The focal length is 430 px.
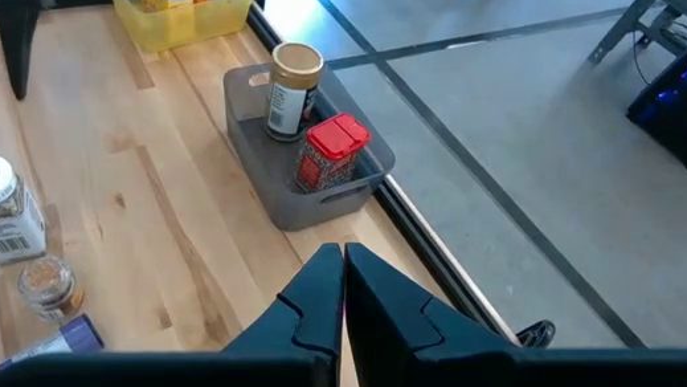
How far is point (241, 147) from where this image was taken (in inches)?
19.55

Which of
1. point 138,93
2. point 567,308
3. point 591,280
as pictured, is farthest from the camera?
point 591,280

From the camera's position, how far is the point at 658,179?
2228 millimetres

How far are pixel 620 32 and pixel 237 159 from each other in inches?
112.25

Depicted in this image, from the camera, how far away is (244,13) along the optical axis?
0.65 meters

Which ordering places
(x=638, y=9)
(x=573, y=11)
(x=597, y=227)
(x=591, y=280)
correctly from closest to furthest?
(x=591, y=280) → (x=597, y=227) → (x=638, y=9) → (x=573, y=11)

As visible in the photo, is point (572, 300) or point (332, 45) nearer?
point (572, 300)

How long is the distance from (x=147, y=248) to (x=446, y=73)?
215.8cm

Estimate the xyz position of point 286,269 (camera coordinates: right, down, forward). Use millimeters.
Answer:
(-61, 80, 453)

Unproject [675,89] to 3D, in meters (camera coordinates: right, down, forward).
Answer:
(1.654, -0.519, 2.271)

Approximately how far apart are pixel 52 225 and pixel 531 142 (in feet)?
7.00

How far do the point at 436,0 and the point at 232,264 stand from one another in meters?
2.79

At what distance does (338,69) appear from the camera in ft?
6.98

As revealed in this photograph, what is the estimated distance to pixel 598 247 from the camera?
1.85 meters

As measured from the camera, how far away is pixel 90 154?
18.52 inches

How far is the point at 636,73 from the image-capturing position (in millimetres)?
2826

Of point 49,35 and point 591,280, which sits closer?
point 49,35

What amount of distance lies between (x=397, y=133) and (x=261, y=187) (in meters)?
1.53

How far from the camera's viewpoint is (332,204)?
467mm

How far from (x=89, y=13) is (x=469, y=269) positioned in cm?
140.3

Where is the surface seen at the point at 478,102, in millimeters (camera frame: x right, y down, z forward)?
(679, -460, 2242)

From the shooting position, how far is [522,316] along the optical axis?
5.067 ft

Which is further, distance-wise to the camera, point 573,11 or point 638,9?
point 573,11
